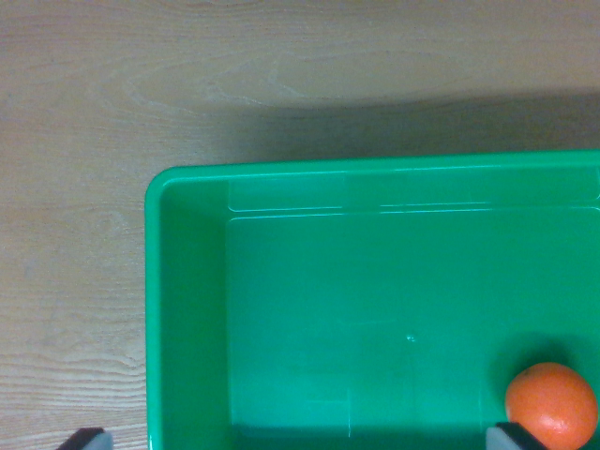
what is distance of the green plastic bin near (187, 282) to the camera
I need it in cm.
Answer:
45.5
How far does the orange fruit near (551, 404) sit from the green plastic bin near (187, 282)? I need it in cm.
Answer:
30.4
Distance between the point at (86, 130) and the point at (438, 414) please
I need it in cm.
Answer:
42.4
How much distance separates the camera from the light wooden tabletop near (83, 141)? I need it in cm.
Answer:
55.4
